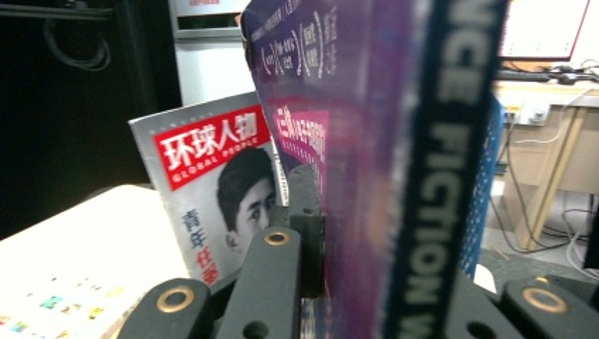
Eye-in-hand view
the spot at pixel [534, 26] depth from viewpoint - 54.8 inches.
real distance the spot at pixel [99, 119] to the magazine at [214, 185] - 63.0 inches.
range to the magazine at [214, 185] - 11.9 inches.
range the spot at pixel [79, 245] to the spot at pixel [229, 189] - 15.5 inches.
the spot at pixel [67, 82] observed depth - 54.8 inches.
